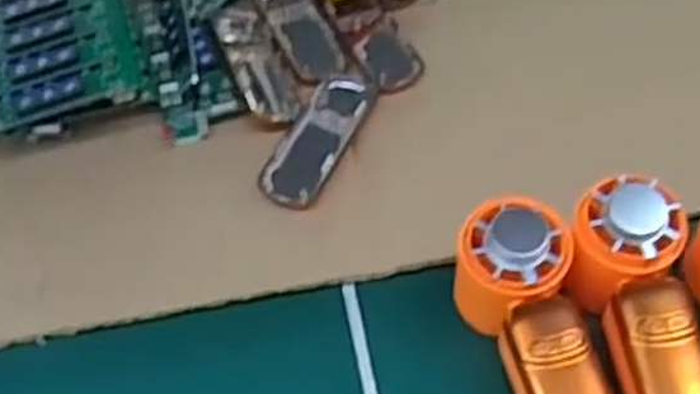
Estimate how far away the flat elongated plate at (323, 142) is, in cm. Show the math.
Edge pixels: (358, 76), (277, 205)
Actual size ~ 7.4 cm
Size in the image = sqrt((358 - 277)**2 + (205 - 76)**2) = 152 px
Focal length ~ 910 px
Distance = focal length * actual size / size in the image = 910 * 7.4 / 152 = 44.3 cm
